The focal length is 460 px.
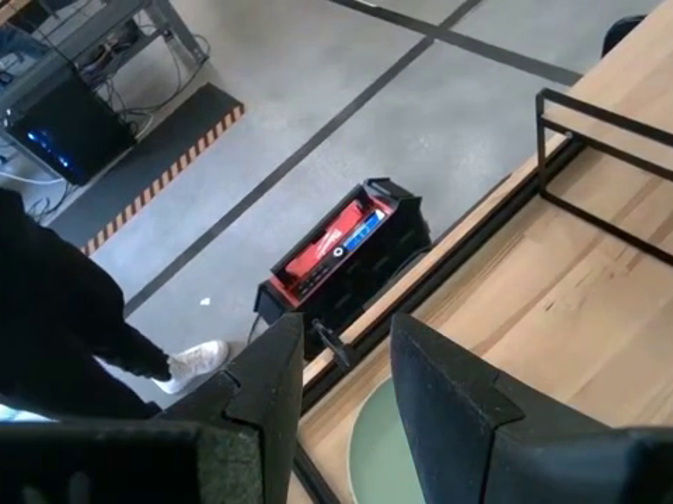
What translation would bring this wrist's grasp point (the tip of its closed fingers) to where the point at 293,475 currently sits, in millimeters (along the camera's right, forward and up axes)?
(-52, 393, -231)

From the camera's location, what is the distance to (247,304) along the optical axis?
1.808 metres

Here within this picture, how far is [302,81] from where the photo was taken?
2446 millimetres

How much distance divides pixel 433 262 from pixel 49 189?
3038 millimetres

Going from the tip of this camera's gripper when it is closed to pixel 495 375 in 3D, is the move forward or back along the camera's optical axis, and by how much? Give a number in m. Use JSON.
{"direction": "back", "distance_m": 0.035}

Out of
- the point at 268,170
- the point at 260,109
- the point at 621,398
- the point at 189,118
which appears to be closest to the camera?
the point at 621,398

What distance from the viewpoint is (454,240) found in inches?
23.11

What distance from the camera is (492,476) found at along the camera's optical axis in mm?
61

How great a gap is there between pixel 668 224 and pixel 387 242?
80.0 cm

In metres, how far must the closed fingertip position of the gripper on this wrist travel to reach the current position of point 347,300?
1.201

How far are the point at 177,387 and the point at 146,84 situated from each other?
2187 mm

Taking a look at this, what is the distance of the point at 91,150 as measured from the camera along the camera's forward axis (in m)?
2.661

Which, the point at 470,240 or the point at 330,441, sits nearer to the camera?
the point at 330,441

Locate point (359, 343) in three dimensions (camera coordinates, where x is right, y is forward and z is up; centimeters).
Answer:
(2.8, 56.6, -11.4)

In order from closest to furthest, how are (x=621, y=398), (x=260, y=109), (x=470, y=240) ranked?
(x=621, y=398), (x=470, y=240), (x=260, y=109)

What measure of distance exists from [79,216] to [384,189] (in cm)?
209.1

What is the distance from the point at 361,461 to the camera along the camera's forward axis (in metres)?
0.489

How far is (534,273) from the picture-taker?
54.9 cm

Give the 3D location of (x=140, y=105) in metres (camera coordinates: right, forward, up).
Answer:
(-1.279, 2.891, 0.957)

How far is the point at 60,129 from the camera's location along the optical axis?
8.205 ft

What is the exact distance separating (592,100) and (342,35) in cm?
233.5

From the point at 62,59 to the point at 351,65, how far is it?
62.89 inches

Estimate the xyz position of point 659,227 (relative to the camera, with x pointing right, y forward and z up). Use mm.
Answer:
(363, 527, 28)

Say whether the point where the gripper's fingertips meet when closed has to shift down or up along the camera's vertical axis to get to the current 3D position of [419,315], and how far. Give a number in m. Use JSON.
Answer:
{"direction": "down", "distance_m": 0.059}

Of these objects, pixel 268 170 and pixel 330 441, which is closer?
pixel 330 441

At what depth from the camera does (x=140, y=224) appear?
2.319m

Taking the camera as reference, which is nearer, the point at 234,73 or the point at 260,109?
the point at 260,109
